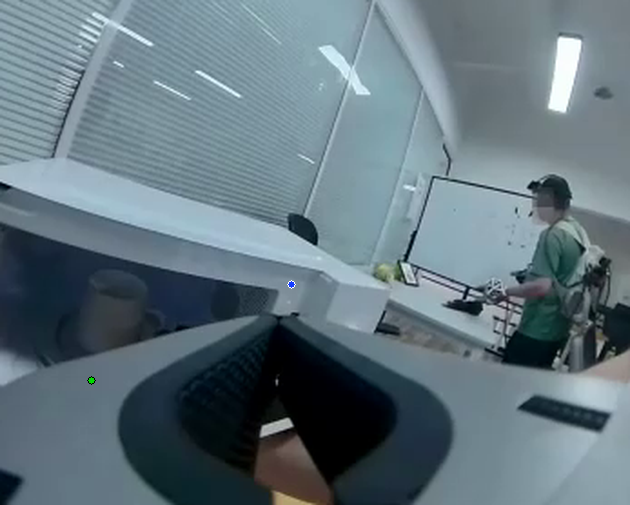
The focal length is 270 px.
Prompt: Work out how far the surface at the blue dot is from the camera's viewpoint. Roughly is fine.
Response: 31 centimeters

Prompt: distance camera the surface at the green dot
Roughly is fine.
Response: 6 centimeters

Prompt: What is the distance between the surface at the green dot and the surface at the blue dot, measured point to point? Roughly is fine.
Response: 25 centimeters

